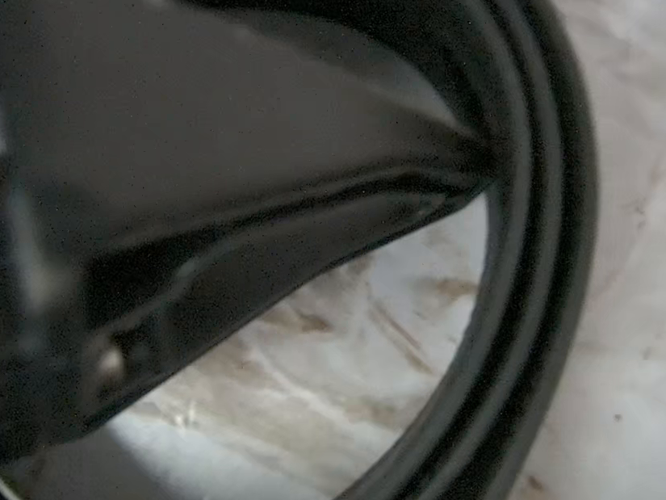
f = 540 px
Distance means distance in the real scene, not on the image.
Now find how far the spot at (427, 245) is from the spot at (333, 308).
Just about 0.023 m.
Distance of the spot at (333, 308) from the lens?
Its depth is about 0.112 m.
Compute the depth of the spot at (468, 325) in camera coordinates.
It's roughly 0.100 m from the lens.
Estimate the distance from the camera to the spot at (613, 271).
Roughly 0.105 m from the viewpoint.
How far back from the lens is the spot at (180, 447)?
Estimated at 0.112 m.
